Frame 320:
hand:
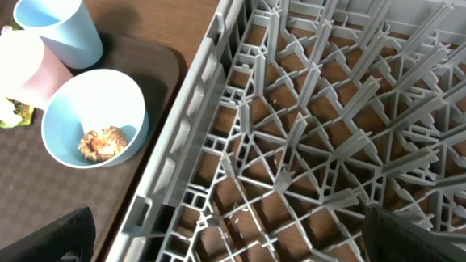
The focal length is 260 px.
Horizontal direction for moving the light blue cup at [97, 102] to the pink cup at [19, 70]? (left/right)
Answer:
left
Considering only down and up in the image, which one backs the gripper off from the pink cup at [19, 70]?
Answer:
down
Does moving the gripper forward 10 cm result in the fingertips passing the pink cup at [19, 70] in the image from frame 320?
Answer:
no
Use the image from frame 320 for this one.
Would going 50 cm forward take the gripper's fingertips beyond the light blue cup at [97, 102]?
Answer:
yes
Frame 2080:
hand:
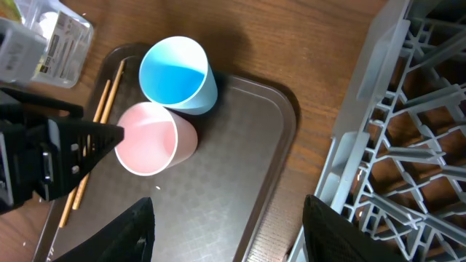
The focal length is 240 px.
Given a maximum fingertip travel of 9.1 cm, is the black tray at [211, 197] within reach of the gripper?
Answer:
no
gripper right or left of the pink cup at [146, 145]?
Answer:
right
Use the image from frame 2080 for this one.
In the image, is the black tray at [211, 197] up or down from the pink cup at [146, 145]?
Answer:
down
